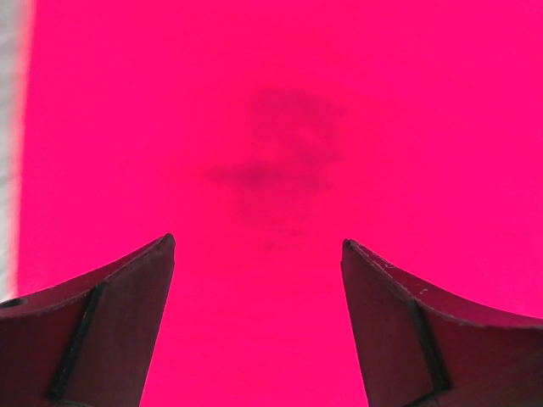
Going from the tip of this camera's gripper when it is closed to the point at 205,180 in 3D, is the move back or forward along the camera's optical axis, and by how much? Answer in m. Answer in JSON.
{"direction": "forward", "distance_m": 0.092}

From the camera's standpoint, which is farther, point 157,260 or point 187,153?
point 187,153

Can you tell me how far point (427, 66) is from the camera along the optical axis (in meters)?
0.249

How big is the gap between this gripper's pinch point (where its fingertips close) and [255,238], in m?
0.114

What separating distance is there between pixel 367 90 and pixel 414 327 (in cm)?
20.9

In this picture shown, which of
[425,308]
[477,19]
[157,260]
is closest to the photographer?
[425,308]

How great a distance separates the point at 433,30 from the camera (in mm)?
241

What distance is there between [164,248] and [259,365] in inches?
8.36

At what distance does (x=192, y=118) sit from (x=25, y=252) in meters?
0.150

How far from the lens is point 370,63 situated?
23.9cm

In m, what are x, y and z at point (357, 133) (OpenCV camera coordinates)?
(0.067, -0.055, 0.254)

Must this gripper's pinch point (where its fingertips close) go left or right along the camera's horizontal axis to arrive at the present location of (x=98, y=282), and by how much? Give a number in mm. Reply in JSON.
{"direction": "left", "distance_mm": 41}

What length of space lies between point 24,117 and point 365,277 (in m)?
0.223

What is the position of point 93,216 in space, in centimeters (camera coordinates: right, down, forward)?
(-12.4, 0.8, 23.2)

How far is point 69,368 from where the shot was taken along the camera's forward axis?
74 millimetres

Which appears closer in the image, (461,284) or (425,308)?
(425,308)

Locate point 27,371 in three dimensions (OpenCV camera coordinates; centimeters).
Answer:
(-4.6, 3.2, 6.3)

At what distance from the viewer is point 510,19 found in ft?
0.821

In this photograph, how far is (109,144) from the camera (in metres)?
0.220

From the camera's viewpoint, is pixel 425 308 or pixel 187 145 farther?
pixel 187 145

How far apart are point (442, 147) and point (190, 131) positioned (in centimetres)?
20.3

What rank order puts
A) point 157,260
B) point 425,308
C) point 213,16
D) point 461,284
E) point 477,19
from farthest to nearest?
point 461,284 > point 477,19 > point 213,16 > point 157,260 > point 425,308

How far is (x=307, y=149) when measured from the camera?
0.250 metres

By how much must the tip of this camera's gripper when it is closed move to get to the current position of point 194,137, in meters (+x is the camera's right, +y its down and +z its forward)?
(-0.047, -0.065, 0.081)

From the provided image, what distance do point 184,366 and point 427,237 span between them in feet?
0.797

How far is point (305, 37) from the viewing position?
0.740ft

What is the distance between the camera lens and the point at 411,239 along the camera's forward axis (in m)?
0.295
